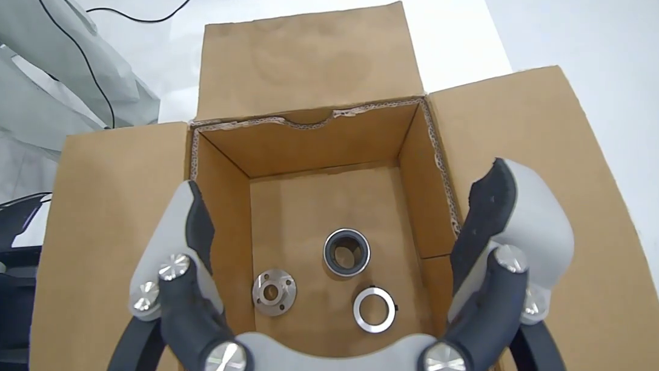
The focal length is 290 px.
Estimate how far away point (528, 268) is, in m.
0.07
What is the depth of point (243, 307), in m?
0.33
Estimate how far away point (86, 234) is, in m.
0.24
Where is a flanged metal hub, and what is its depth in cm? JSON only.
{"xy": [274, 291], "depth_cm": 36.9}
